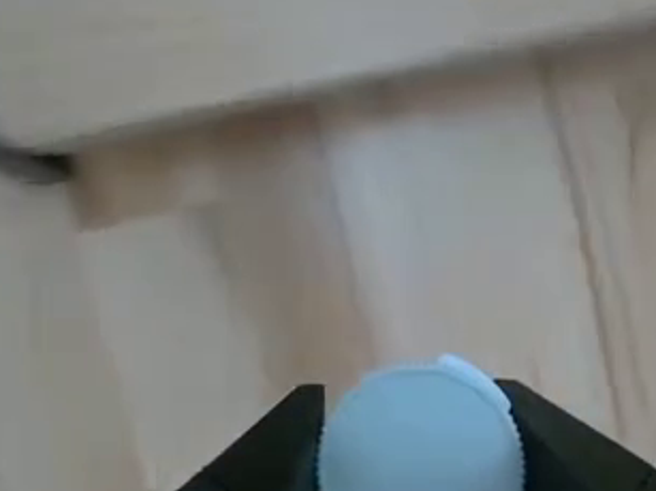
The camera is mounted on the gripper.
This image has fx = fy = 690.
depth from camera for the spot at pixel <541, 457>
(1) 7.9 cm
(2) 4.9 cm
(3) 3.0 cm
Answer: 1
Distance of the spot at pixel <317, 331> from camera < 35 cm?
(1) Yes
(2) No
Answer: 1
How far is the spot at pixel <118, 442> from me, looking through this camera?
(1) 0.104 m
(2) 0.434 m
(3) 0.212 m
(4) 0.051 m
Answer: 3
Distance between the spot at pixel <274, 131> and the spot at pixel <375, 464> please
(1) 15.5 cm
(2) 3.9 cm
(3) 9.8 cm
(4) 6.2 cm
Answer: 1
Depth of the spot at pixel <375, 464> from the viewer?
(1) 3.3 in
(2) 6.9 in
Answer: 1
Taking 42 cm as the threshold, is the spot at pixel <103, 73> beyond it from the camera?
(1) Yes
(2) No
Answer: 2
